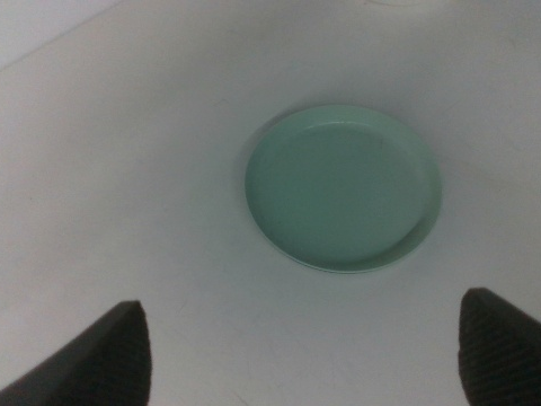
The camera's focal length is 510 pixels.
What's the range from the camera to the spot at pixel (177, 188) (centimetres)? 51.5 centimetres
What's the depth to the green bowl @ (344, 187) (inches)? 19.5 inches
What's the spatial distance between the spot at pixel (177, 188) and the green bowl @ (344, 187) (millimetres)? 166 millimetres
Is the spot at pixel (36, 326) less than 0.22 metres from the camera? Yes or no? No
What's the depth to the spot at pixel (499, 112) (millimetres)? 536 millimetres
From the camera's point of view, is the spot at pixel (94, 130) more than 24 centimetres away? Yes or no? Yes
